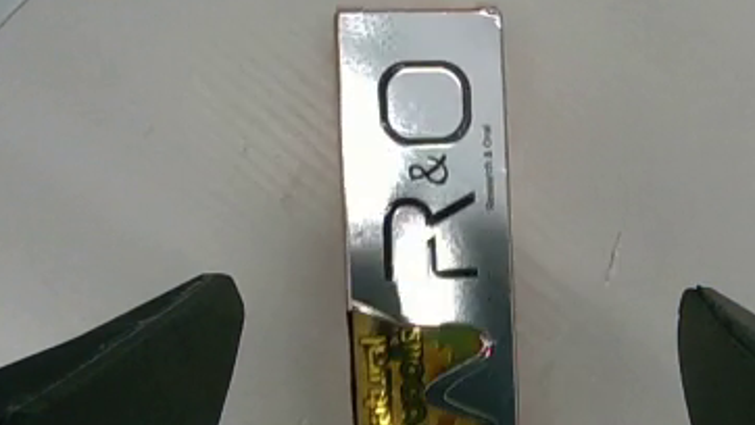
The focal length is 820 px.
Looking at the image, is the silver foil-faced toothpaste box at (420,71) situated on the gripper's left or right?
Left
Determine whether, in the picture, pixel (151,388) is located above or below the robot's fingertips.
Below
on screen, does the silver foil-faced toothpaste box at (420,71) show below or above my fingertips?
Above
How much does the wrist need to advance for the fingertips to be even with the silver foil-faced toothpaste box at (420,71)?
Roughly 91 millimetres
